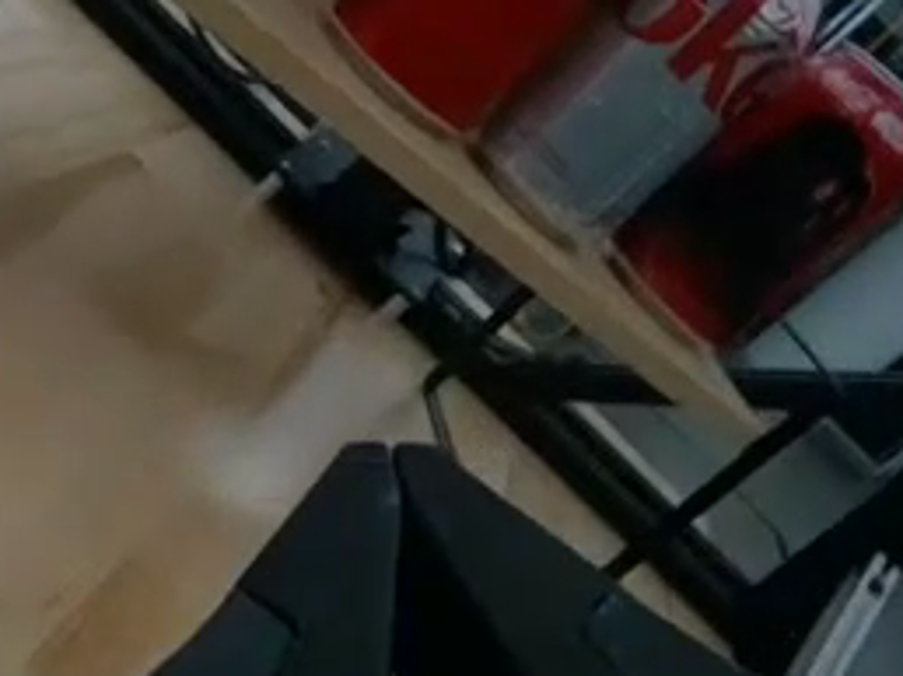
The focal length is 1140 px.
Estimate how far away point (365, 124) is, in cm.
36.2
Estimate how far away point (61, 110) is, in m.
0.583
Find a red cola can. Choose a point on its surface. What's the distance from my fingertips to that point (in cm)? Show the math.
Where the fingertips would meet: at (396, 503), depth ≈ 11.0 cm
Red cola can: at (810, 173), depth ≈ 42.5 cm
Ahead = object depth − fingertip depth = 42.5 − 11.0 = 31.5 cm
Right of the fingertips ≈ 18.5 cm
Down from the fingertips ≈ -6.9 cm
Straight-line distance = √(ahead² + right² + down²) = √(31.5² + 18.5² + (-6.9)²) = 37.2 cm
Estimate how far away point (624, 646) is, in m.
0.066
